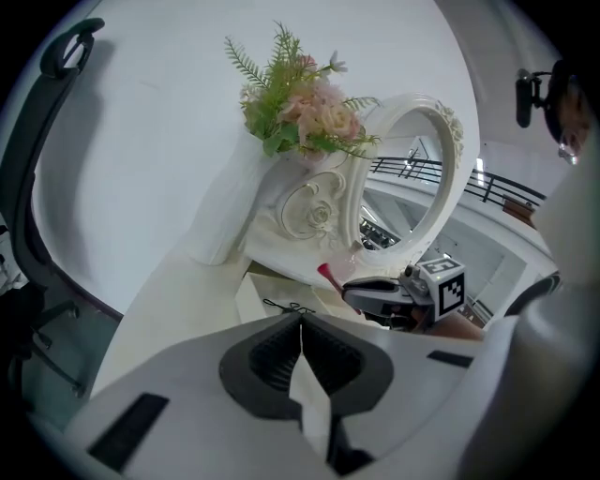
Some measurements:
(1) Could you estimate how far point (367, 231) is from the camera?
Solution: approx. 425.2cm
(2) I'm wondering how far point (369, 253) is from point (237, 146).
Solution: approx. 48.1cm
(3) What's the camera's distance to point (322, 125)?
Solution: approx. 12.3cm
